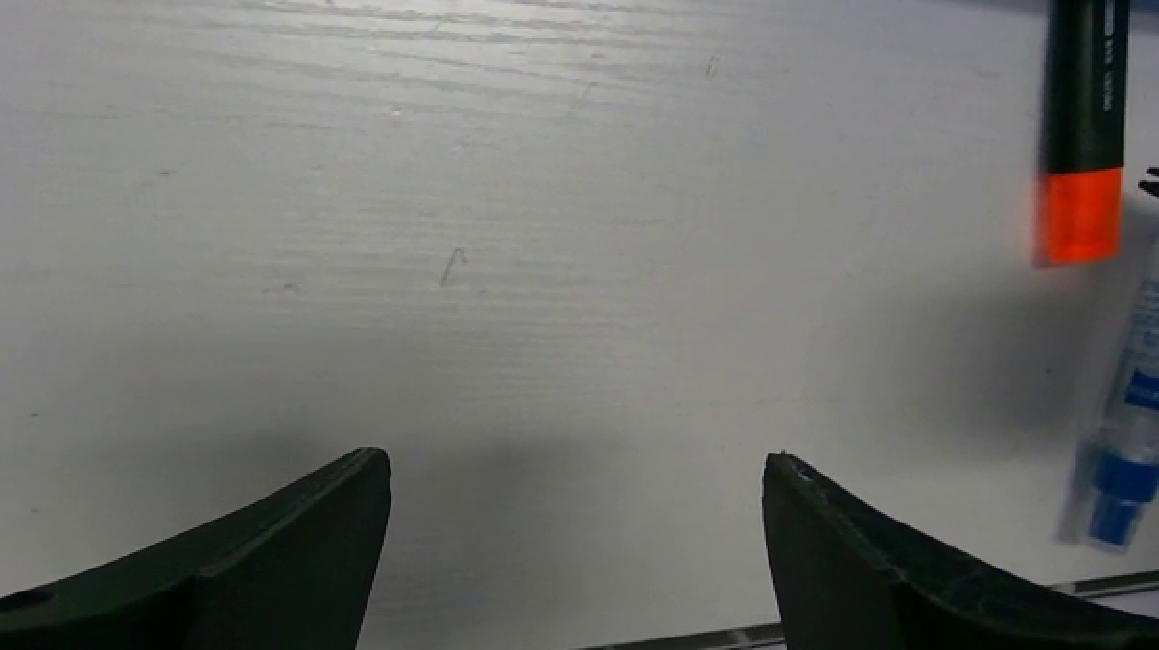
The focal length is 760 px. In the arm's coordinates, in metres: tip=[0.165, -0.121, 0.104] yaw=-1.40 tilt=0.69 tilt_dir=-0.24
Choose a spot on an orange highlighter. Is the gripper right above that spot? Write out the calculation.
Orange highlighter: at (1088, 35)
Spot straight below the gripper: (490, 362)
Gap right in the image ≈ 0.203 m
Gap up in the image ≈ 0.104 m
Image right, in the arm's axes = (cos(yaw), sin(yaw)) = (cos(-1.40), sin(-1.40)) = (0.170, -0.985)
Image up, in the arm's axes = (-sin(yaw), cos(yaw)) = (0.985, 0.170)
Move = gap right × image right + gap up × image up = 0.203 × (0.170, -0.985) + 0.104 × (0.985, 0.170) = (0.137, -0.182) m
Goal = tip + move = (0.165, -0.121) + (0.137, -0.182) = (0.302, -0.303) m
Length of the move = √(0.137² + (-0.182)²) = 0.228 m
Lined up (within 0.02 m)? 0.228 ≥ 0.02, so no
